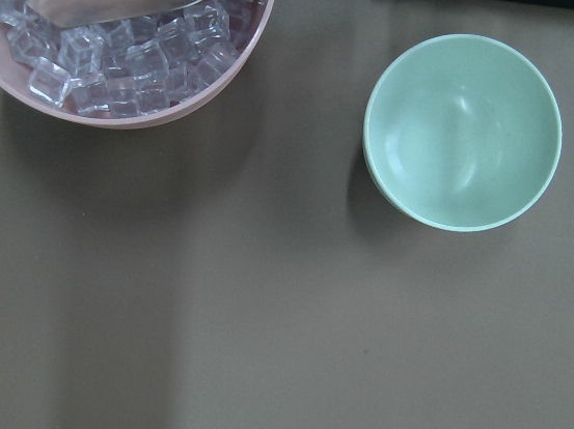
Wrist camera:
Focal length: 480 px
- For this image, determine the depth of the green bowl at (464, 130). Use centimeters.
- Close to 37.2 centimeters.
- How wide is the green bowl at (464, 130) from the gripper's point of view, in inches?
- Maybe 5.3 inches.
